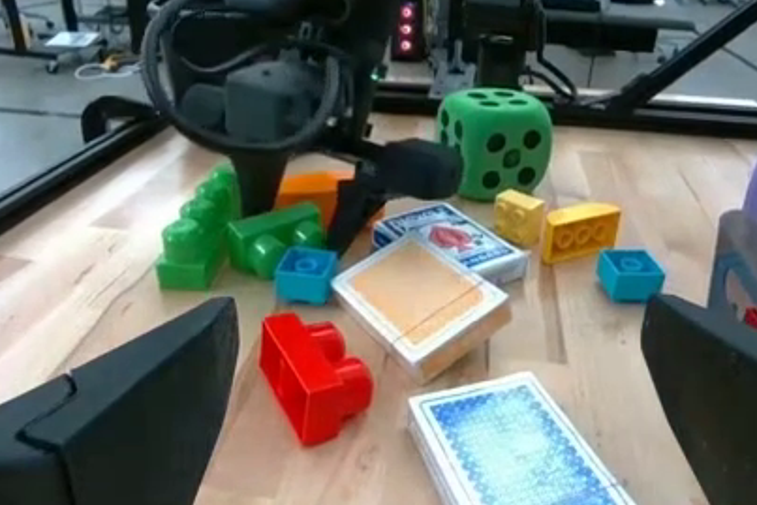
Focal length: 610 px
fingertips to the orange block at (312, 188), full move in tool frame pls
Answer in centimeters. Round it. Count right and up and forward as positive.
(-7, -9, 36)
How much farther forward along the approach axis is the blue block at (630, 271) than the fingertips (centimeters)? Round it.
26
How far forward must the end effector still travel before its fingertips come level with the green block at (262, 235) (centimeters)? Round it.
29
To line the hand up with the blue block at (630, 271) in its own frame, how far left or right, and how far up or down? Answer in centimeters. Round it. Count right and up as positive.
(14, -11)
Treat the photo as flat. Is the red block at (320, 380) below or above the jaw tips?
below
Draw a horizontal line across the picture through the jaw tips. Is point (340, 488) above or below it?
below
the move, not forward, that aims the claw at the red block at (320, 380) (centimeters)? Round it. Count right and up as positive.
(-4, -11)
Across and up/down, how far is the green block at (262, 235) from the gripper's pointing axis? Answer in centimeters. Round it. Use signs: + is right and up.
(-10, -10)
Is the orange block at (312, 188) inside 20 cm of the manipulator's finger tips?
no
